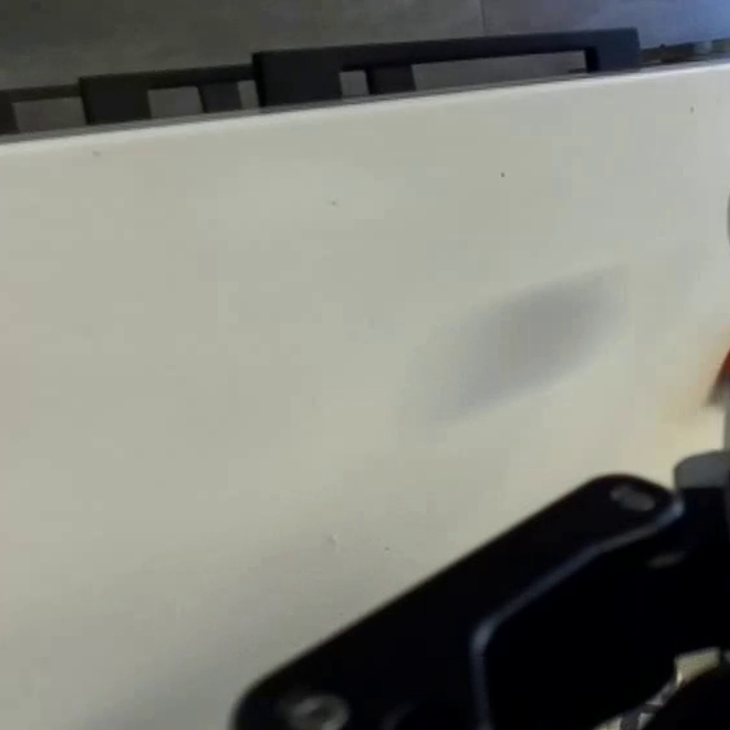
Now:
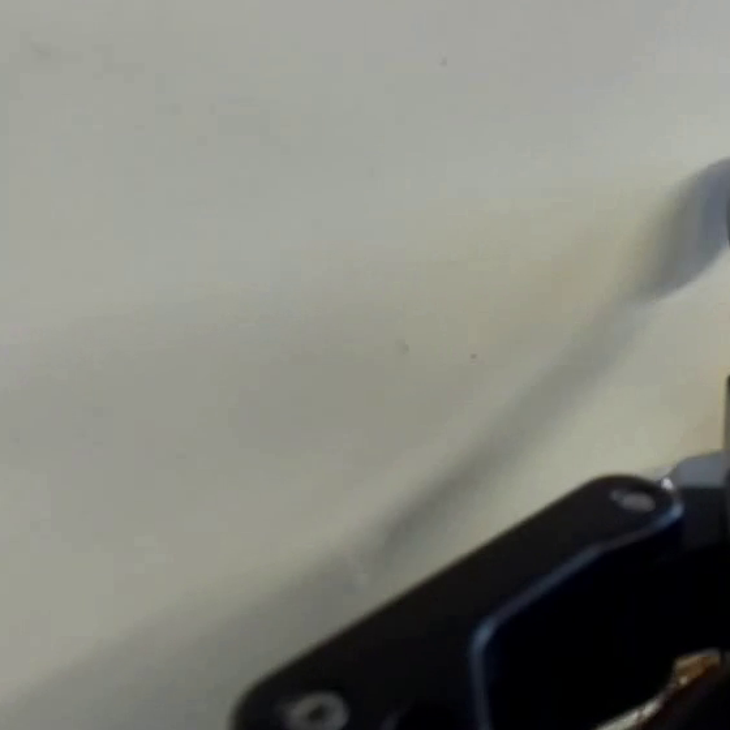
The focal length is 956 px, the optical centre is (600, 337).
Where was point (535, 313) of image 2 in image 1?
[443, 511]
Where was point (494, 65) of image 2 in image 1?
[414, 325]
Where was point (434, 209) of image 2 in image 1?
[364, 431]
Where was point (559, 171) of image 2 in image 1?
[464, 400]
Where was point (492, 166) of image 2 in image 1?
[410, 398]
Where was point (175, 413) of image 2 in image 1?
[154, 593]
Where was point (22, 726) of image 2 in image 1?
out of view
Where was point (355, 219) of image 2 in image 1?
[303, 441]
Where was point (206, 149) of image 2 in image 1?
[197, 392]
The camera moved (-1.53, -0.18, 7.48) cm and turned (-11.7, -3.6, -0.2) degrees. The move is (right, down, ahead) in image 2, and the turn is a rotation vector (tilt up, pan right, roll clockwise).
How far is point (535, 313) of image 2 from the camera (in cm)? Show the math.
In image 1: (443, 511)
Lens distortion: small
With the camera's turn undone = (443, 511) rotated by (11.7, 3.6, 0.2) degrees = (506, 313)
Disparity in x = 506 − 535 = -29 px
Pixels from centre = 506 − 600 = -94 px
Depth = (focal length × move right − pixels from centre × move ahead) ÷ disparity = (956 × (-1.53) − (-94) × 7.48) ÷ (-29) = (-1462.68 − (-703.12)) ÷ (-29) = -759.56 ÷ (-29) = 26.2 cm
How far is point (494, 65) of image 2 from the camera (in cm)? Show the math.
In image 1: (414, 325)
Lens distortion: small
With the camera's turn undone = (414, 325) rotated by (11.7, 3.6, 0.2) degrees = (473, 127)
Disparity in y = 127 − 65 = 62 px
Pixels from centre = 127 − 337 = -210 px
Depth = (focal length × move down − pixels from centre × move ahead) ÷ disparity = (956 × (-0.18) − (-210) × 7.48) ÷ 62 = (-172.08 − (-1570.8)) ÷ 62 = 1398.72 ÷ 62 = 22.6 cm
